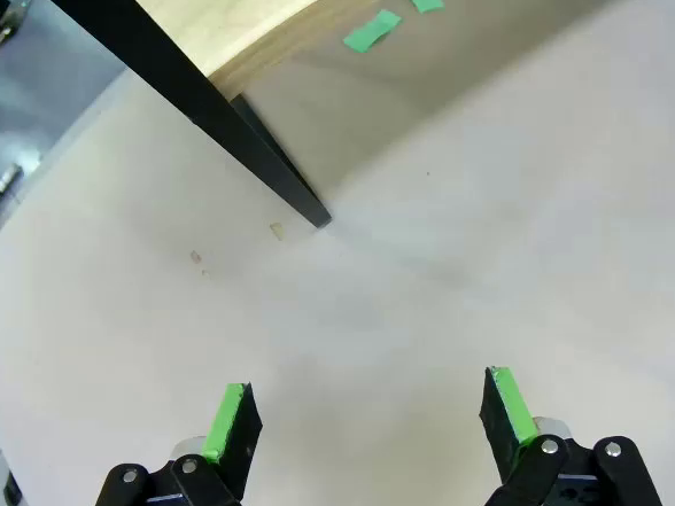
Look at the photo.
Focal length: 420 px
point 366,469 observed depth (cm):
22.7
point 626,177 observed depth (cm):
22.1
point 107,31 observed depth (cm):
6.5
